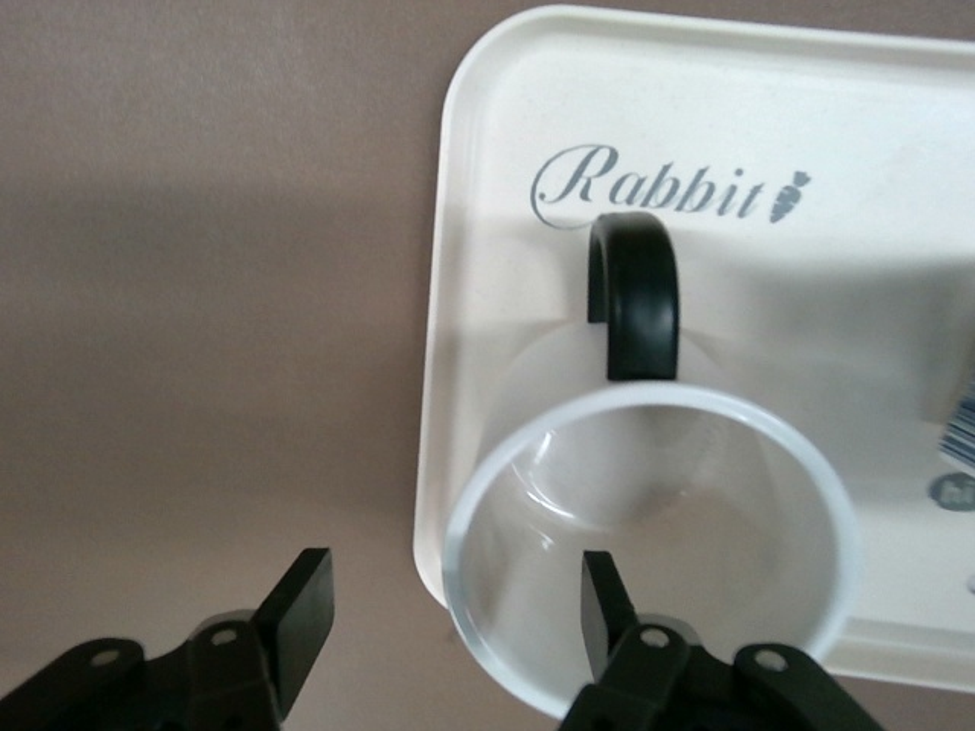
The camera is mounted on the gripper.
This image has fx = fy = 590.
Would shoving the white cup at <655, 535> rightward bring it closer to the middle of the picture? No
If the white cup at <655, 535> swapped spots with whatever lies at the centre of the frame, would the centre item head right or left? Right
